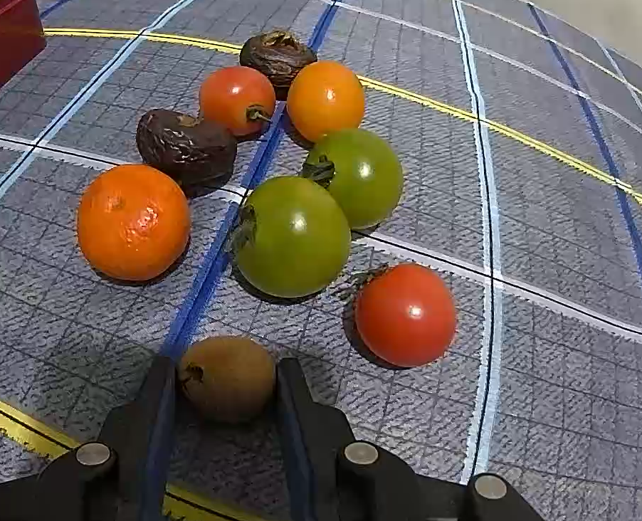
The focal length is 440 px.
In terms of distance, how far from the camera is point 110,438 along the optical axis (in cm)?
7.7

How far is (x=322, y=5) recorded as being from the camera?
0.29 metres

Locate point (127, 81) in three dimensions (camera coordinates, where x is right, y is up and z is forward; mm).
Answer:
(-98, 96, 200)

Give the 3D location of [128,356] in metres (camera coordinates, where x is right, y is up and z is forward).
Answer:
(-0.058, -0.030, 0.122)

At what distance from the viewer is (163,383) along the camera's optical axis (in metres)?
0.10

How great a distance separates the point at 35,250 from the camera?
136mm

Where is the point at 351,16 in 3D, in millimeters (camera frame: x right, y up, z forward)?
(31, 176, 284)

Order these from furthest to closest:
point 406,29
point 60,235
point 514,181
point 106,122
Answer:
point 406,29 → point 514,181 → point 106,122 → point 60,235

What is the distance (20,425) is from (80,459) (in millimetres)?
58

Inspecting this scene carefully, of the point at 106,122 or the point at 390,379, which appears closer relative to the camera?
the point at 390,379

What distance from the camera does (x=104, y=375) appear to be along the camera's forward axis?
117 millimetres

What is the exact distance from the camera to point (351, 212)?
145 mm

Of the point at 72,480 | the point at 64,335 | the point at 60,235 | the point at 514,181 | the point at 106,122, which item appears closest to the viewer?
the point at 72,480

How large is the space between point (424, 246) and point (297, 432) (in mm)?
102

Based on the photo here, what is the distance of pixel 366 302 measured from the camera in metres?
0.13

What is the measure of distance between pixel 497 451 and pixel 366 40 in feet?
0.81

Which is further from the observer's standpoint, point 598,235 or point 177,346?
point 598,235

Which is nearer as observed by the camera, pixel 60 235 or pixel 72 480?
pixel 72 480

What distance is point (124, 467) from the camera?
0.07 meters

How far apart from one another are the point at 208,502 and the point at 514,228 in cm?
16.4

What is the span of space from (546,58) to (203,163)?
0.33 meters

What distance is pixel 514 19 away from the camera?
366 millimetres

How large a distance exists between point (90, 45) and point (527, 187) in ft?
0.86
